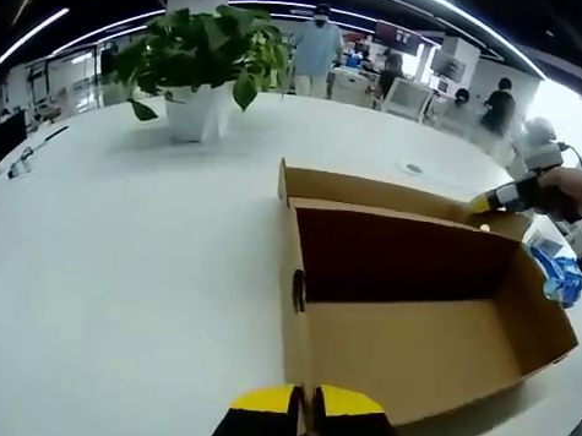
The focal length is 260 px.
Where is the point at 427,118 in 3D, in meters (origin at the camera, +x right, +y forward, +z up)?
(1.740, 2.916, 1.412)

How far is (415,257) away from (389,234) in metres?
0.04

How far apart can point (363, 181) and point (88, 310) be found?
37.3cm

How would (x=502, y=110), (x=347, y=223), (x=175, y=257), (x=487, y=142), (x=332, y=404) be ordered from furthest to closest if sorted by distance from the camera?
(x=487, y=142)
(x=502, y=110)
(x=175, y=257)
(x=347, y=223)
(x=332, y=404)

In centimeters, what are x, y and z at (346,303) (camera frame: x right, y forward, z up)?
(5.1, 22.6, -7.8)

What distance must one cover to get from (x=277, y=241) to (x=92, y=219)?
0.27 metres

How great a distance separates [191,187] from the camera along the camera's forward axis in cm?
36.7

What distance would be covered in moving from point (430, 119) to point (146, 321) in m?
3.57

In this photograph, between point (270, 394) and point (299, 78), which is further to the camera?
point (299, 78)

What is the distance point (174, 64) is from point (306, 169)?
286 mm

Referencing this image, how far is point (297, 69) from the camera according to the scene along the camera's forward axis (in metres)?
2.43

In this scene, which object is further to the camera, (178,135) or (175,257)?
(178,135)

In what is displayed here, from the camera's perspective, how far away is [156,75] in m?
0.35

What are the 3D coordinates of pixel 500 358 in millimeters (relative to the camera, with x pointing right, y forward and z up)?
(239, 187, -146)

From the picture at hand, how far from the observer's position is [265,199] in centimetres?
36.0

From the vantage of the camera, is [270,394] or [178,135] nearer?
[270,394]

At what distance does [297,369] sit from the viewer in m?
0.12

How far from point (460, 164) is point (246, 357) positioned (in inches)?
32.01

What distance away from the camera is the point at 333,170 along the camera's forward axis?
0.46 m

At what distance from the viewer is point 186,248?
272mm

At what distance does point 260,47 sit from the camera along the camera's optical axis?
1.400 feet

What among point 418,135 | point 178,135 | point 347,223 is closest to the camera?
point 347,223

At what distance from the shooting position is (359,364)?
177mm
